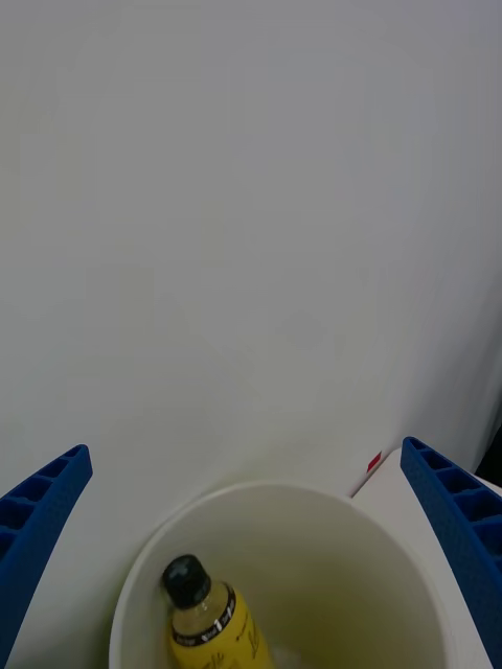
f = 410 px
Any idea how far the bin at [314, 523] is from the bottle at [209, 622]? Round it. Approx. 11 cm.
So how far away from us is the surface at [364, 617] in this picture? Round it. Approx. 32 cm.
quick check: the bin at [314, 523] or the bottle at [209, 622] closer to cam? The bottle.
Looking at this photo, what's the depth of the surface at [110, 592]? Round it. Approx. 30 cm.
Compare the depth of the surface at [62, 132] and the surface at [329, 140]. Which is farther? The surface at [329, 140].
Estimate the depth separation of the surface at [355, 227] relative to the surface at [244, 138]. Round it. Approx. 12 cm.
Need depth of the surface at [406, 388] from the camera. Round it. Approx. 62 cm.
